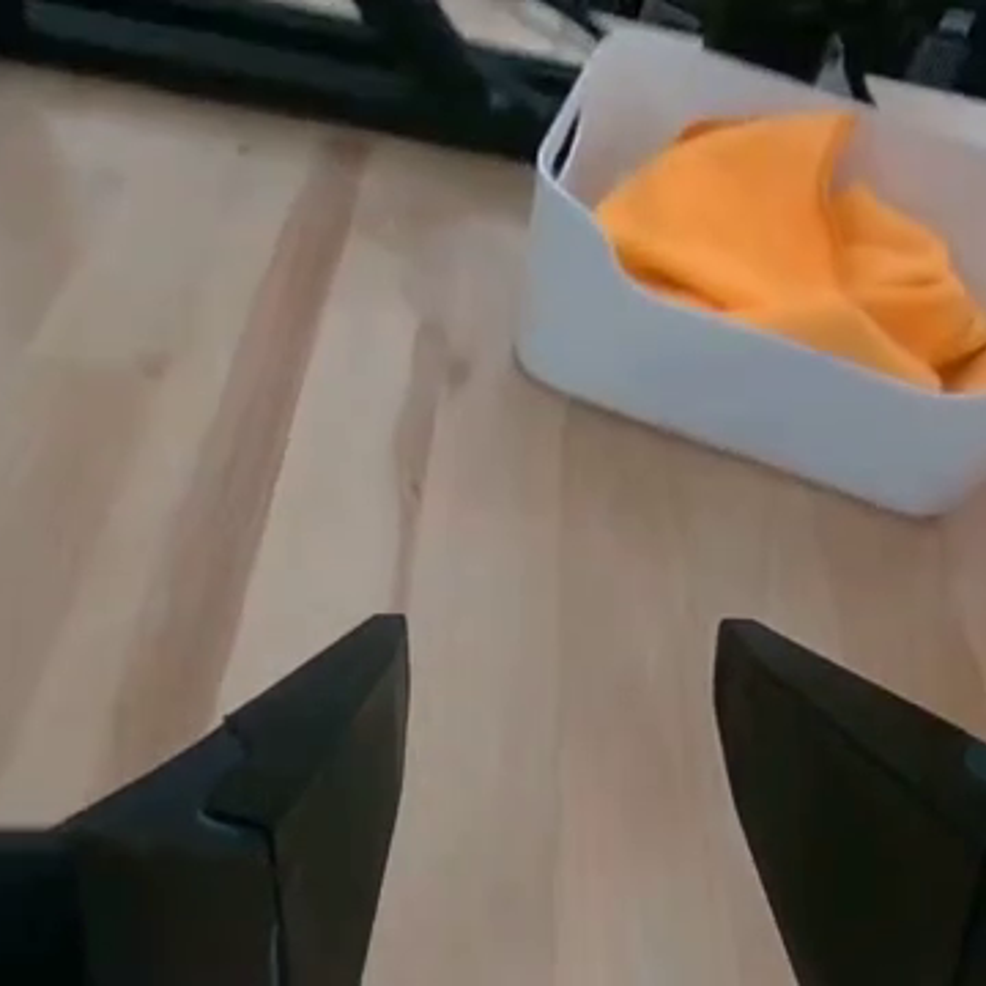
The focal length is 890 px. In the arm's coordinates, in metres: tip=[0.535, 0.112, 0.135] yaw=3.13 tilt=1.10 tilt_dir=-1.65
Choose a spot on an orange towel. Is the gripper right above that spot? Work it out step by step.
Orange towel: at (795, 256)
Going straight down, the gripper lands at: (458, 953)
Gap right in the image ≈ 0.110 m
Gap up in the image ≈ 0.219 m
Image right, in the arm's axes = (cos(yaw), sin(yaw)) = (cos(3.13), sin(3.13)) = (-1.000, 0.012)
Image up, in the arm's axes = (-sin(yaw), cos(yaw)) = (-0.012, -1.000)
Move = gap right × image right + gap up × image up = 0.110 × (-1.000, 0.012) + 0.219 × (-0.012, -1.000) = (-0.113, -0.218) m
Target = tip + move = (0.535, 0.112) + (-0.113, -0.218) = (0.422, -0.106) m
Length of the move = √((-0.113)² + (-0.218)²) = 0.246 m
Lined up (within 0.02 m)? 0.246 ≥ 0.02, so no
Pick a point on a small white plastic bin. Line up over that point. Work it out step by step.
Small white plastic bin: at (650, 357)
Going straight down, the gripper lands at: (458, 953)
Gap right in the image ≈ 0.058 m
Gap up in the image ≈ 0.180 m
Image right, in the arm's axes = (cos(yaw), sin(yaw)) = (cos(3.13), sin(3.13)) = (-1.000, 0.012)
Image up, in the arm's axes = (-sin(yaw), cos(yaw)) = (-0.012, -1.000)
Move = gap right × image right + gap up × image up = 0.058 × (-1.000, 0.012) + 0.180 × (-0.012, -1.000) = (-0.060, -0.179) m
Target = tip + move = (0.535, 0.112) + (-0.060, -0.179) = (0.475, -0.067) m
Length of the move = √((-0.060)² + (-0.179)²) = 0.189 m
Lined up to begin with (within 0.02 m)? 0.189 ≥ 0.02, so no
